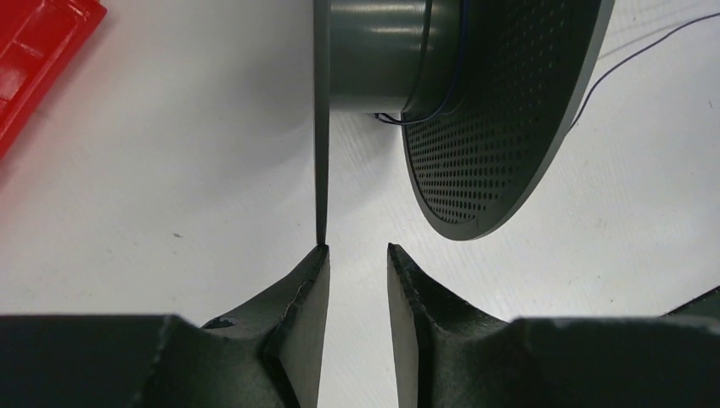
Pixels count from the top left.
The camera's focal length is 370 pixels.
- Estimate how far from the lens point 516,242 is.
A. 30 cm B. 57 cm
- A
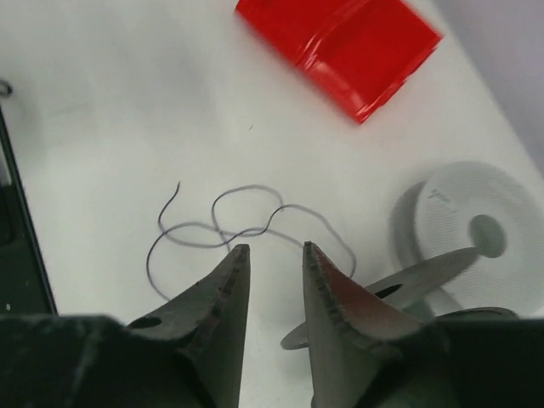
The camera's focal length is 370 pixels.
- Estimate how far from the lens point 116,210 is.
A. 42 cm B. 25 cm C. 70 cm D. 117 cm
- A
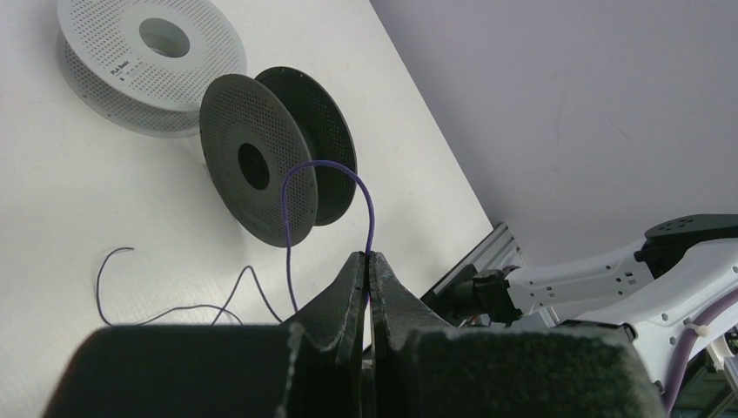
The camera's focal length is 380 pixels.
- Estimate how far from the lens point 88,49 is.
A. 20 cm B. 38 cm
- B
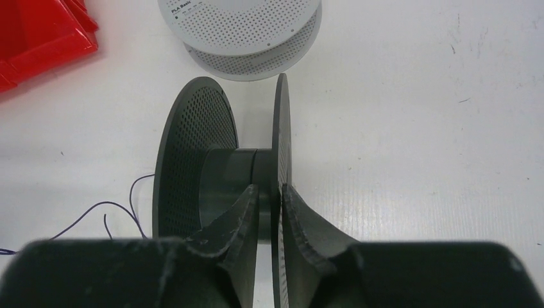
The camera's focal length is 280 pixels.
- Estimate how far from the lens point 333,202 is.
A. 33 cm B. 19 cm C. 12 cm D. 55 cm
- A
